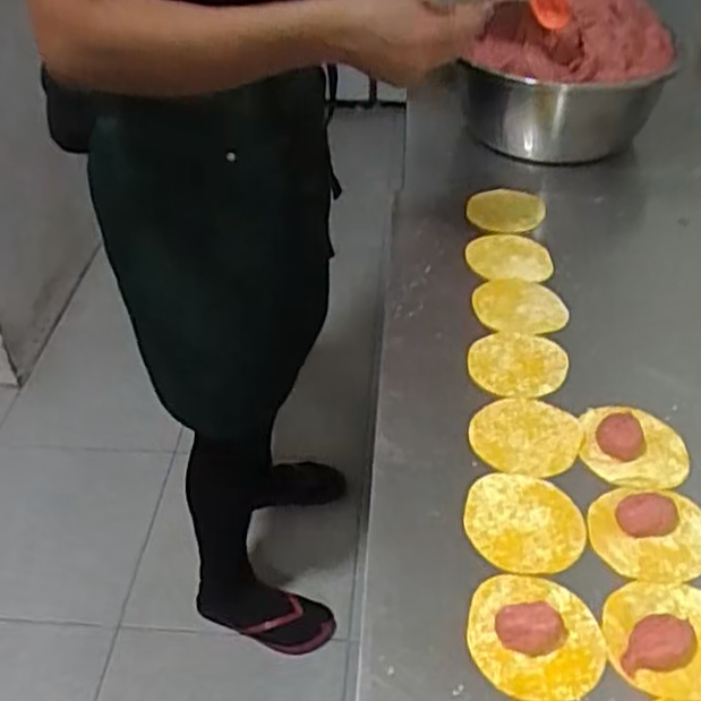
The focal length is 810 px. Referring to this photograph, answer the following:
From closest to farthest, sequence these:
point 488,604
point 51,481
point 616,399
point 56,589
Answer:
point 488,604, point 616,399, point 56,589, point 51,481

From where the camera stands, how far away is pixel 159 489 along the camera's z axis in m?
1.62

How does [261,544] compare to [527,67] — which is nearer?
[527,67]

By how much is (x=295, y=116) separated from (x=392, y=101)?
1.78m

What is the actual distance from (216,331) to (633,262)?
531mm

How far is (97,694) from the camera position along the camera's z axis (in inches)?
53.05

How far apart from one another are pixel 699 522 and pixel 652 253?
1.149 feet

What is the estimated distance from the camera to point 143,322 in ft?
3.61

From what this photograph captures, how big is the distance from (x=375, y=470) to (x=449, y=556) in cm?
9.9

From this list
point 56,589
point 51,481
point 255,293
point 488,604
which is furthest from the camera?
point 51,481

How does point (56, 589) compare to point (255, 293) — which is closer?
point (255, 293)

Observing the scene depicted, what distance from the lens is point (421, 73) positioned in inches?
27.70

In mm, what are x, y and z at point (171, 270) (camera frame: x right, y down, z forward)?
(-232, -104, 1048)

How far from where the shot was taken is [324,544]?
151.9cm

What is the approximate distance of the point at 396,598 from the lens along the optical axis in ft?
1.76

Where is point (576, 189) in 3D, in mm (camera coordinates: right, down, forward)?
(253, -180, 898)

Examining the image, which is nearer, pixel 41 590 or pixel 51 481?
pixel 41 590

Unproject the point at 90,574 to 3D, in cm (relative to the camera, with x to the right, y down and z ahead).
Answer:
(-47.0, 40.5, 146.6)

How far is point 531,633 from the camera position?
1.630ft

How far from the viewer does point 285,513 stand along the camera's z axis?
1.58 m

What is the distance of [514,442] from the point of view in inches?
24.83

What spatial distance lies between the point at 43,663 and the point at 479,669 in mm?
1119

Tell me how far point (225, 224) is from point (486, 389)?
1.475 feet
